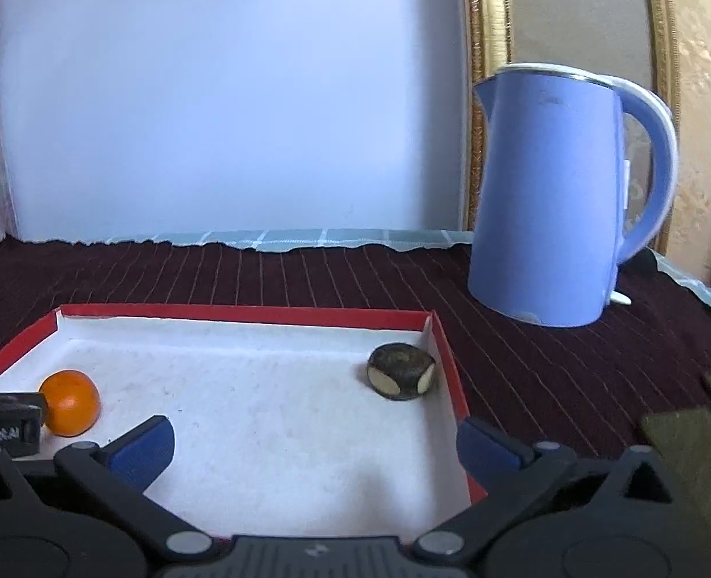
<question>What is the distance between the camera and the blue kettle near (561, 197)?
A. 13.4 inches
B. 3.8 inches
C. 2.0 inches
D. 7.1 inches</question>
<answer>A. 13.4 inches</answer>
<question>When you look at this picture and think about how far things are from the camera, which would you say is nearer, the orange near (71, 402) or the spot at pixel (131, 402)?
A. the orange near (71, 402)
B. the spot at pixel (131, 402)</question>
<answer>A. the orange near (71, 402)</answer>
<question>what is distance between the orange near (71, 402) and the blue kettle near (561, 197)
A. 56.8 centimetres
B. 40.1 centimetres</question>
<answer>B. 40.1 centimetres</answer>
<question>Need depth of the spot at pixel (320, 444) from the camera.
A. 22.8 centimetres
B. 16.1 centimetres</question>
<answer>A. 22.8 centimetres</answer>
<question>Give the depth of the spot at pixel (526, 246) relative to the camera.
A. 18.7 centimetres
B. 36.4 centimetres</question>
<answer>B. 36.4 centimetres</answer>
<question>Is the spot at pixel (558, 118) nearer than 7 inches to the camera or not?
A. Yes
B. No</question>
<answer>B. No</answer>
